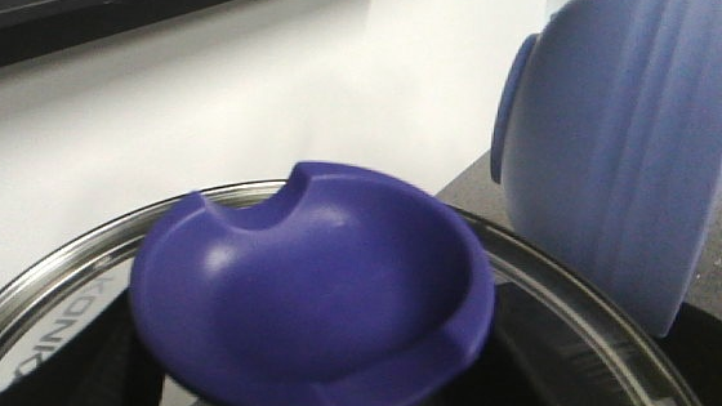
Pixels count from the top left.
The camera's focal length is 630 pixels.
Could you estimate how far the lighter blue bowl seen at [619, 142] is from the fingertips of the gripper?
A: 14.4 cm B: 8.0 cm
Answer:
A: 14.4 cm
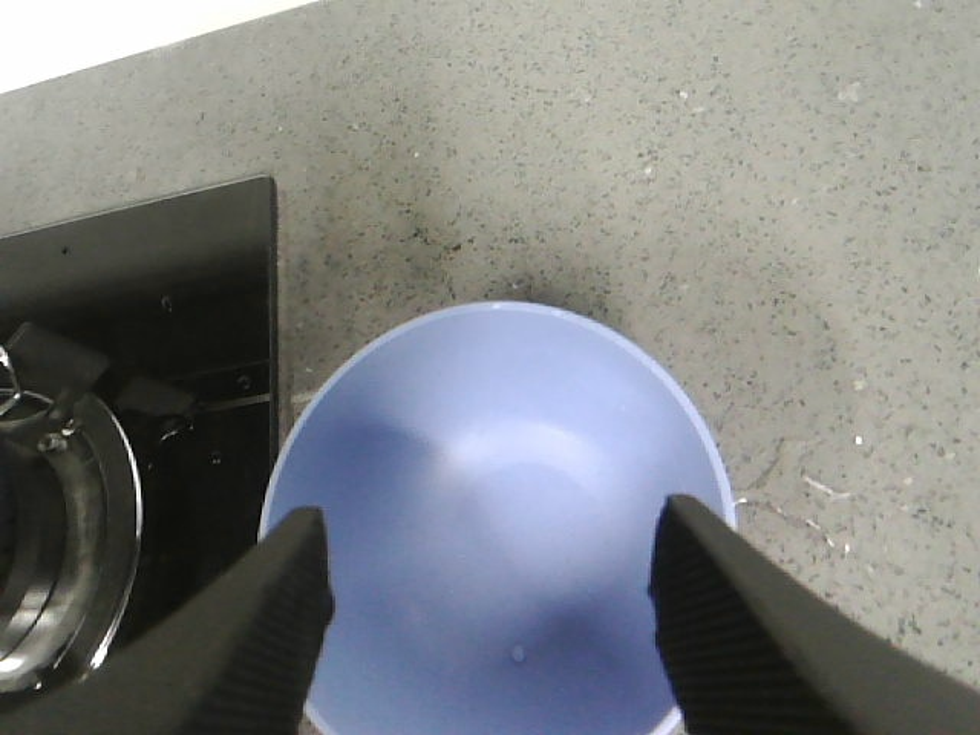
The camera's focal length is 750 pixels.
Could you estimate how far the light blue bowl seen at [490, 461] is from the fingertips of the gripper?
A: 18.6 cm B: 38.9 cm
Answer:
A: 18.6 cm
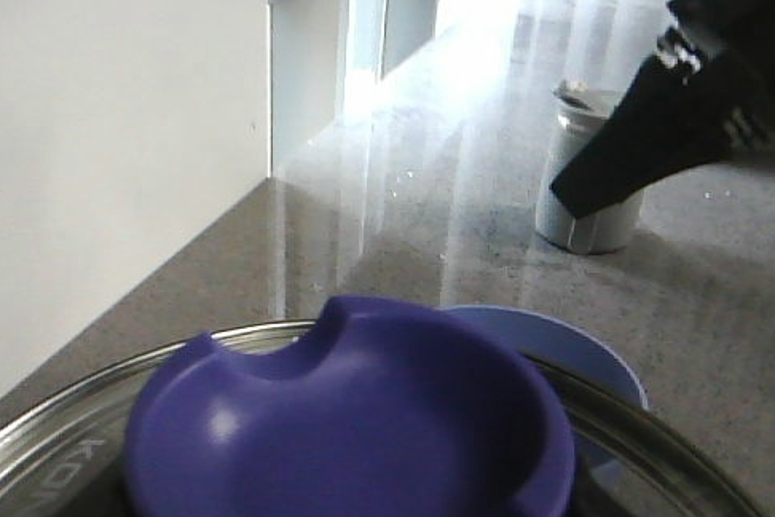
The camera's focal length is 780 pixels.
Could you estimate how far the lid seen at [346, 465] is from the fingertips of the gripper (cm)?
Answer:
1.1 cm
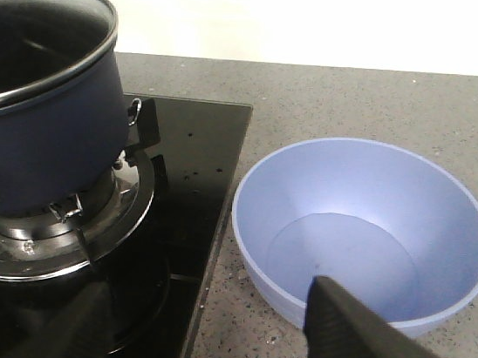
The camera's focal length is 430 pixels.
Could you estimate how far the light blue round bowl seen at [361, 233] is from the fingertips of the gripper?
A: 168.6 cm B: 45.9 cm C: 87.9 cm D: 23.9 cm
Answer:
D: 23.9 cm
